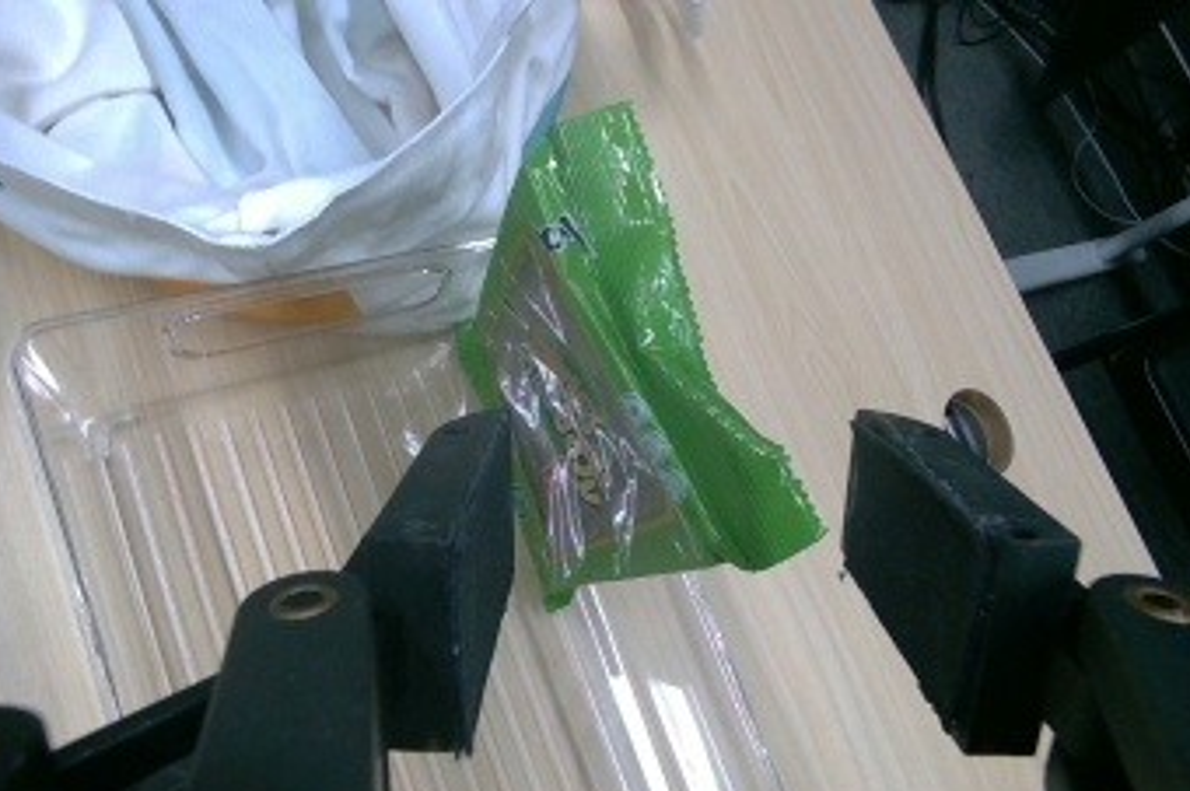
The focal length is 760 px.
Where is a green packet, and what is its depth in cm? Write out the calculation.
Pixel: (659, 488)
Edges: (512, 189), (686, 567)
Apparent size = sqrt((686 - 512)**2 + (567 - 189)**2) = 416 px
Actual size ~ 10.4 cm
Distance from the camera = focal length * actual size / apparent size = 760 * 10.4 / 416 = 19.0 cm
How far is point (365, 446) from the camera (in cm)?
28.7
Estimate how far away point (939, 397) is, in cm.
40.7
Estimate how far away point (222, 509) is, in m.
0.263
